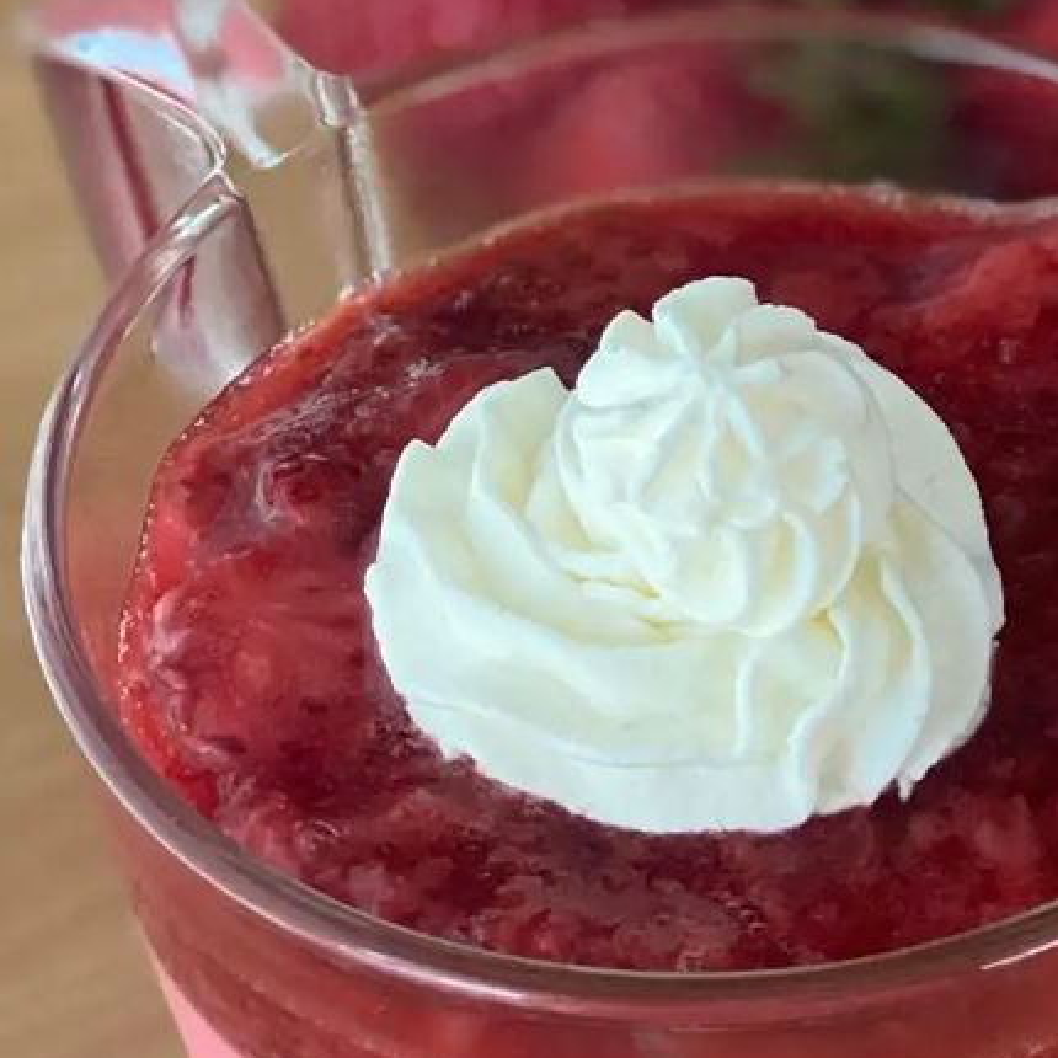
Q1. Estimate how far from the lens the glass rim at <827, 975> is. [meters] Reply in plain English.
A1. The camera is separated from the glass rim at <827, 975> by 0.275 m.

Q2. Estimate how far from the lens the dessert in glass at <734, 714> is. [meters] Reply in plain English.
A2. The camera is separated from the dessert in glass at <734, 714> by 0.286 m.

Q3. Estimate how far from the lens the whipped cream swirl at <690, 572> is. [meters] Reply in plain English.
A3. The camera is separated from the whipped cream swirl at <690, 572> by 0.287 m.

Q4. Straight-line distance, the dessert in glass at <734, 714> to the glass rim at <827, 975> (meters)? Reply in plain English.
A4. As the crow flies, the dessert in glass at <734, 714> to the glass rim at <827, 975> is 0.018 m.

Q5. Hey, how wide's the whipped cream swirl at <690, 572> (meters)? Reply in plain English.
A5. The whipped cream swirl at <690, 572> has a width of 0.035 m.

